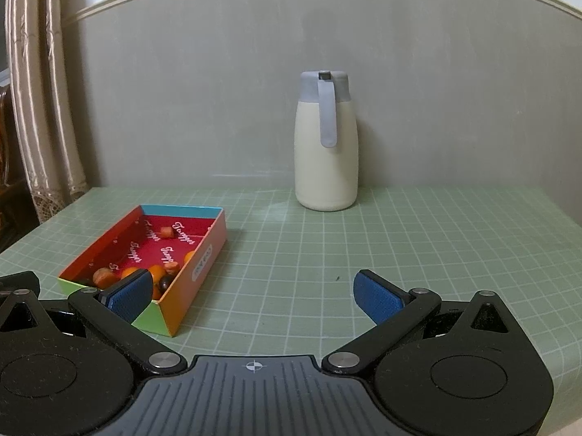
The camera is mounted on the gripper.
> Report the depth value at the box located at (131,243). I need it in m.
0.503 meters
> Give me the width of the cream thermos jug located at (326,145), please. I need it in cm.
12.1 centimeters
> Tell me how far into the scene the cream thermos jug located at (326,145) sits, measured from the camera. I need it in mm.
491 millimeters
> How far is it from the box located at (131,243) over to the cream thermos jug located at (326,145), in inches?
14.7 inches
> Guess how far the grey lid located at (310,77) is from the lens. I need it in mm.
514 millimeters
